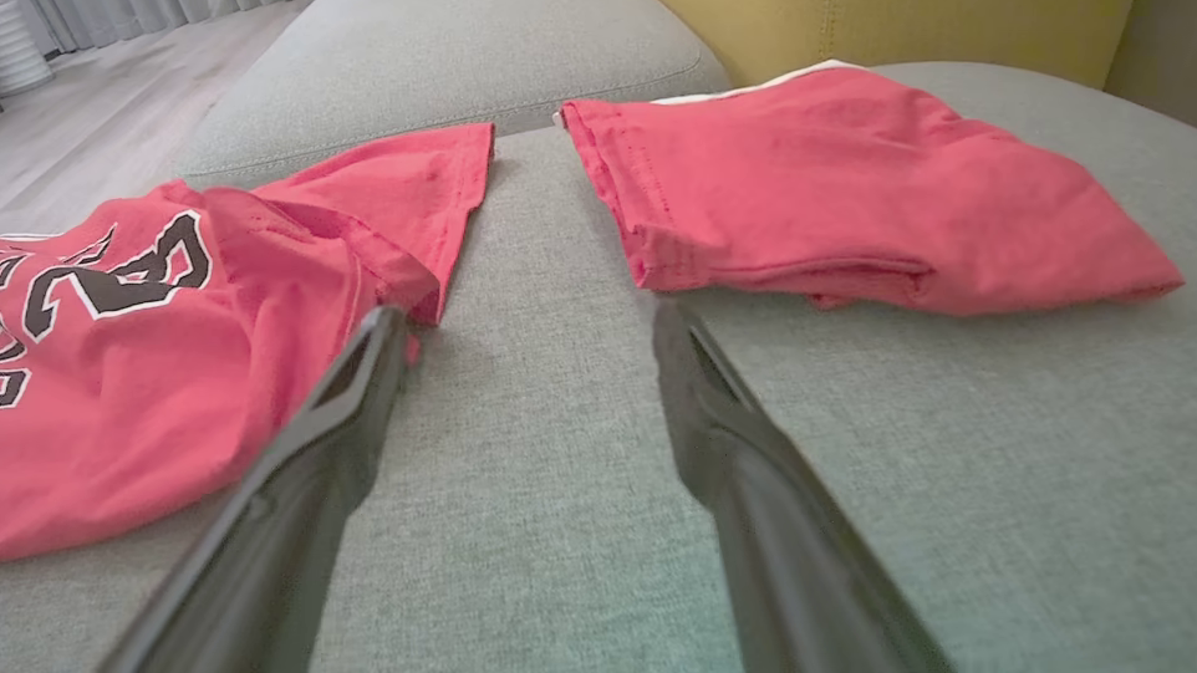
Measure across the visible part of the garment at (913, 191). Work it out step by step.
Physical span ≈ 17.6 cm
Opposite edges: (586, 172), (1116, 203)
Span in the image = √((1116 − 586)² + (203 − 172)²) = 531 px
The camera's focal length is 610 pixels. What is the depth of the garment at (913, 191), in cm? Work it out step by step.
Distance from the camera = focal length × physical span / span in the image = 610 × 17.6 / 531 = 20.2 cm
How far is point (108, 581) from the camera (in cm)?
16.7
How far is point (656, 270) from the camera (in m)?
0.198
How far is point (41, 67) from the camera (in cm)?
276.1
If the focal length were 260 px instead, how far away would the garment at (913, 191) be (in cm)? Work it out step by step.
Distance from the camera = focal length × physical span / span in the image = 260 × 17.6 / 531 = 8.6 cm
